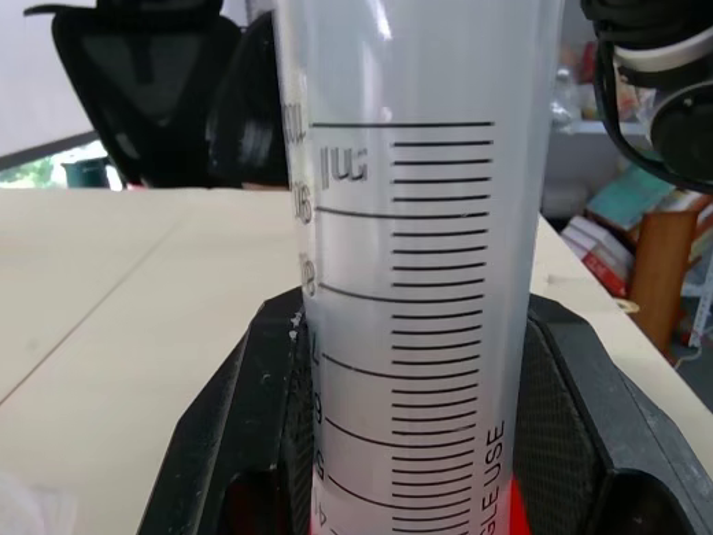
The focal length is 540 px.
How far is the surface at (x=524, y=196) located from the surface at (x=584, y=279)? Give it in cm. No need to be exact. Use a full sentence. -> The straight-line distance between the surface at (x=524, y=196) and the surface at (x=584, y=279) is 40 cm.
Between the surface at (x=635, y=405) and the surface at (x=484, y=355), how far is it? Give it in cm. No need to be exact. Use a full sentence. -> The surface at (x=484, y=355) and the surface at (x=635, y=405) sit about 2 cm from each other.
I want to know how far the surface at (x=556, y=343) is from the camera. Give it in cm. No need to be exact. Use a full sentence. -> Measured from the camera, the surface at (x=556, y=343) is 7 cm away.
